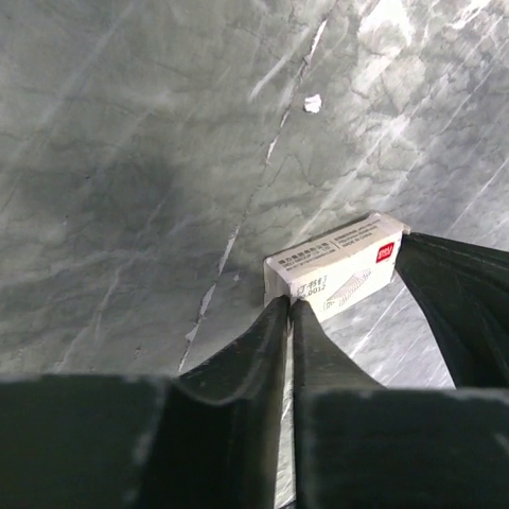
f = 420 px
Compared with the jaws, is the box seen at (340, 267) on the left or the right? -> right
Range to the box (cm)? Just the number. -> 14.9
